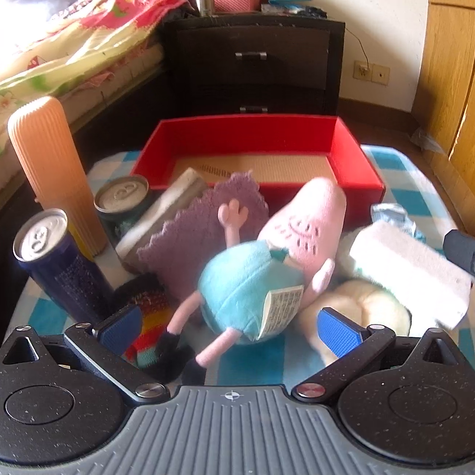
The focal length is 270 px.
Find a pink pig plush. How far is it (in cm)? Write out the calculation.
Location: (288, 264)
Opposite edges: (211, 260), (308, 305)
Size in the image = sqrt((308 - 211)^2 + (305 - 260)^2) = 107 px
Real size: about 8.1 cm
Depth = focal length * real size / size in the image = 270 * 8.1 / 107 = 20.4 cm
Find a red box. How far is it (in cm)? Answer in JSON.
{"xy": [259, 134], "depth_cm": 39.8}
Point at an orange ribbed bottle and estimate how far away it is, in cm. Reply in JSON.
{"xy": [40, 136], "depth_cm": 17.7}
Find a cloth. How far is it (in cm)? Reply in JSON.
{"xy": [286, 358], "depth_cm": 21.8}
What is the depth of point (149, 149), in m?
0.337
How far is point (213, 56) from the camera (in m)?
0.677
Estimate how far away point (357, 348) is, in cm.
7.9
